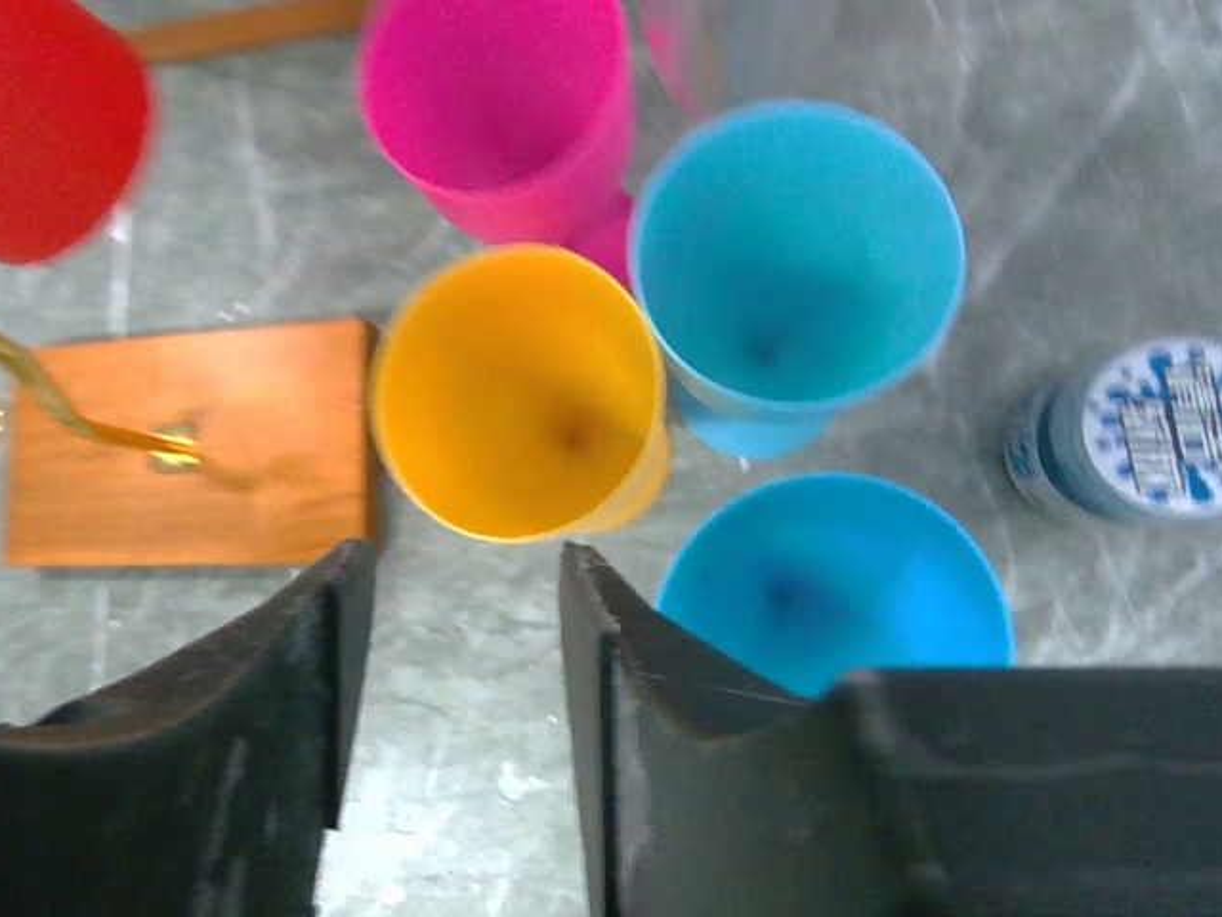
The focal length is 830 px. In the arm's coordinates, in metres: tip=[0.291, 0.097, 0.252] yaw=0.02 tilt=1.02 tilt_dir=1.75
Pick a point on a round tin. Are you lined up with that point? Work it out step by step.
Round tin: pixel (1142, 440)
Spot straight below the gripper: (621, 561)
Offset right in the picture ≈ 0.183 m
Offset up in the picture ≈ 0.040 m
Picture right, in the arm's axes = (cos(yaw), sin(yaw)) = (cos(0.02), sin(0.02)) = (1.000, 0.020)
Picture up, in the arm's axes = (-sin(yaw), cos(yaw)) = (-0.020, 1.000)
Move = offset right · picture right + offset up · picture up = 0.183 · (1.000, 0.020) + 0.040 · (-0.020, 1.000) = (0.182, 0.044) m
Goal = tip + move = (0.291, 0.097) + (0.182, 0.044) = (0.473, 0.141) m
Length of the move = √(0.182² + 0.044²) = 0.187 m
Lined up (within 0.02 m)? 0.187 ≥ 0.02, so no
